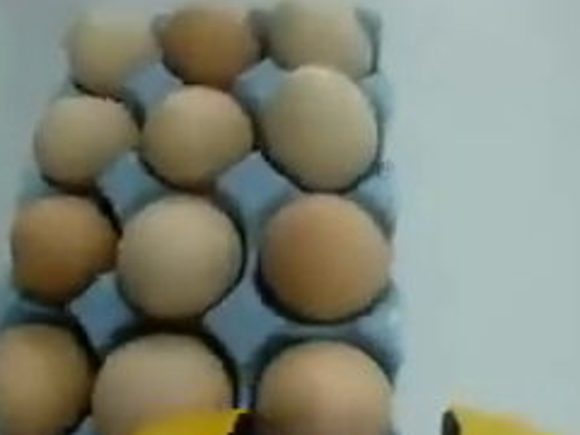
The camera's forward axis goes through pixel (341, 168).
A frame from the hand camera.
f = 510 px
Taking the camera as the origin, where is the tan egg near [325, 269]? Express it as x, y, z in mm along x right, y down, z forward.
[-6, 26, 143]
